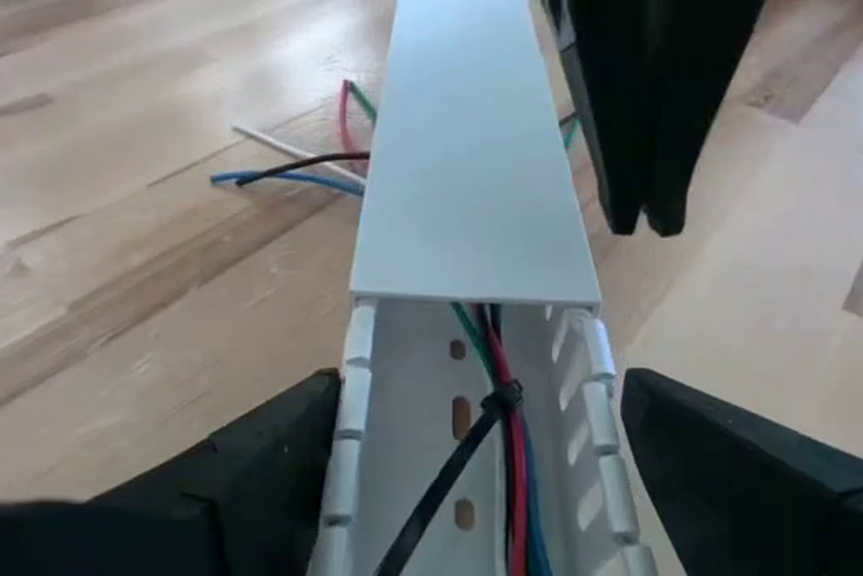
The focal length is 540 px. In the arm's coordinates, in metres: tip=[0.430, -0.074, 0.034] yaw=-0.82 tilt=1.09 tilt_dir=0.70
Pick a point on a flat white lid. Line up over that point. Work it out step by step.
Flat white lid: at (473, 167)
Spot straight below the gripper: (473, 467)
Error right in the picture ≈ -0.005 m
Error up in the picture ≈ 0.052 m
Picture right, in the arm's axes = (cos(yaw), sin(yaw)) = (cos(-0.82), sin(-0.82)) = (0.682, -0.731)
Picture up, in the arm's axes = (-sin(yaw), cos(yaw)) = (0.731, 0.682)
Move = error right · picture right + error up · picture up = -0.005 · (0.682, -0.731) + 0.052 · (0.731, 0.682) = (0.035, 0.039) m
Goal = tip + move = (0.430, -0.074) + (0.035, 0.039) = (0.465, -0.035) m
Distance to move = √(0.035² + 0.039²) = 0.052 m
Lined up before moving (within 0.02 m)? 0.052 ≥ 0.02, so no
